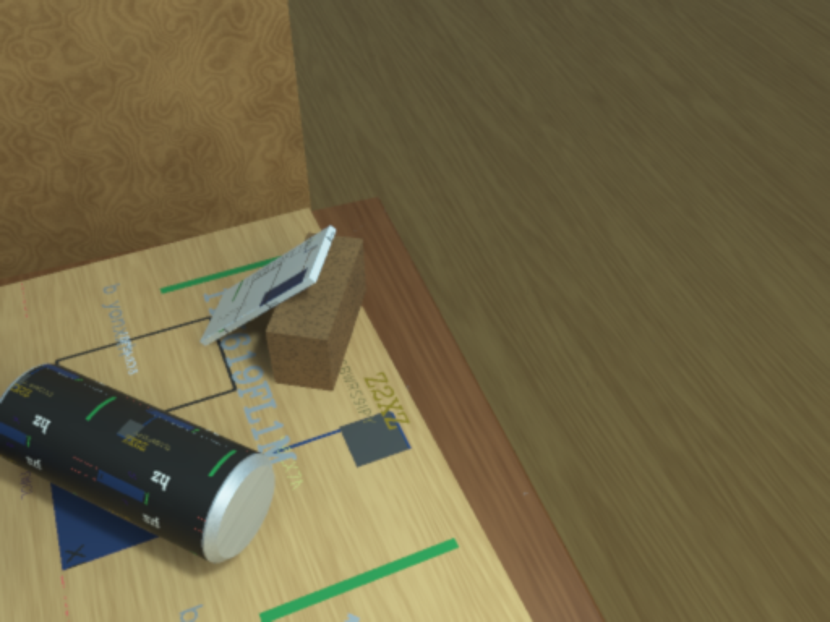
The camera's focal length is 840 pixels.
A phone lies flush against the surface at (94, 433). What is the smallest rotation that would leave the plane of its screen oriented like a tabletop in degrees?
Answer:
18 deg.
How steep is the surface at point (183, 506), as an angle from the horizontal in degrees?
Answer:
45 deg.
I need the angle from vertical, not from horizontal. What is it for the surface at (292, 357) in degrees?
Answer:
0 deg.
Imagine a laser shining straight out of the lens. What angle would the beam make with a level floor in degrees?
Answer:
45 deg.
